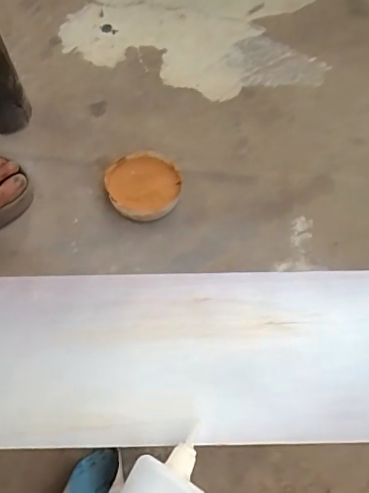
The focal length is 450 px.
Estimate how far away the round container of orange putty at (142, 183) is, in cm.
60.6
